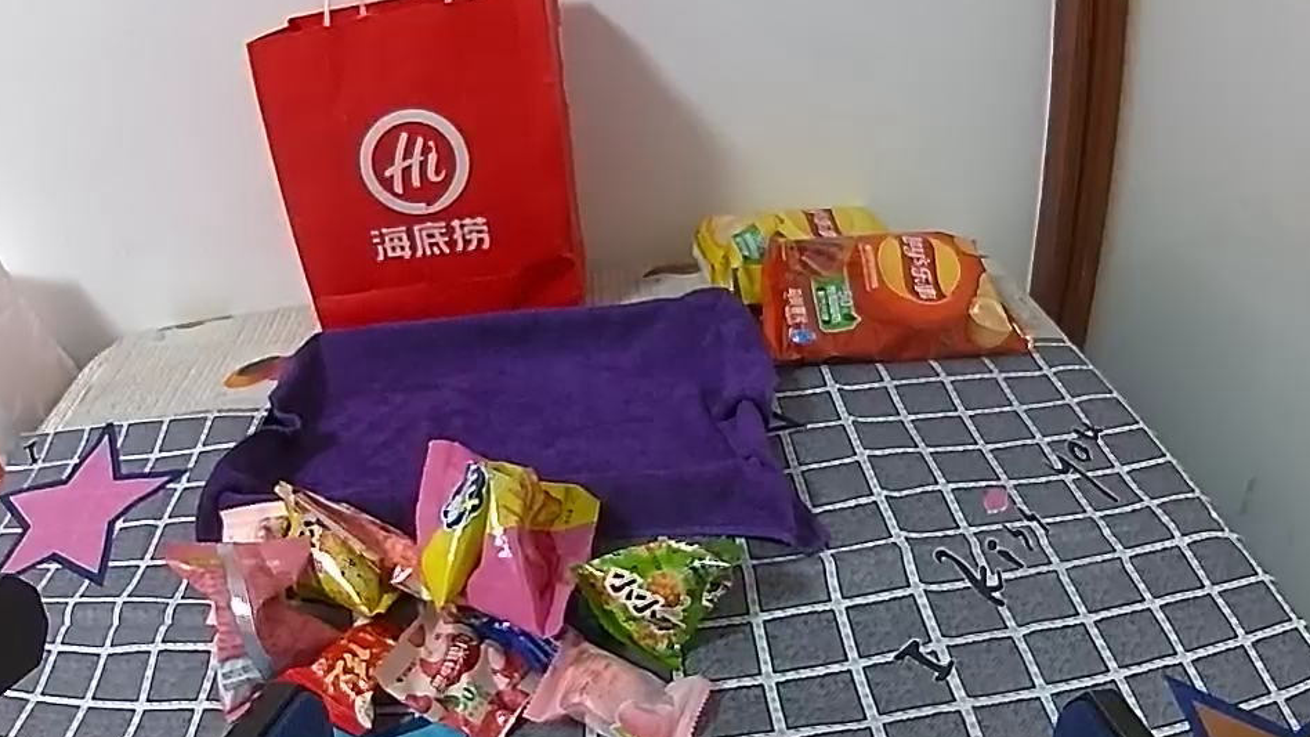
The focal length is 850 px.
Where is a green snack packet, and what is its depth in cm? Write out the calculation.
Position in the image: (648, 595)
Edges: (613, 636), (677, 539)
Size in the image = √((677 − 613)² + (636 − 539)²) = 116 px
Actual size ≈ 5.7 cm
Distance from the camera = focal length × actual size / size in the image = 850 × 5.7 / 116 = 41.8 cm
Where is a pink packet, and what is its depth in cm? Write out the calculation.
Position in the image: (633, 707)
Edges: (549, 670), (694, 731)
Size in the image = √((694 − 549)² + (731 − 670)²) = 157 px
Actual size ≈ 7.3 cm
Distance from the camera = focal length × actual size / size in the image = 850 × 7.3 / 157 = 39.5 cm
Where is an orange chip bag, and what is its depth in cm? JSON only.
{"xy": [909, 296], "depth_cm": 60.6}
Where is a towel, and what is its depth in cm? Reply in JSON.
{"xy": [648, 401], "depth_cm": 58.2}
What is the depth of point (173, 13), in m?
0.57
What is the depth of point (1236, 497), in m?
0.61
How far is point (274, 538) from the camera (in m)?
0.45
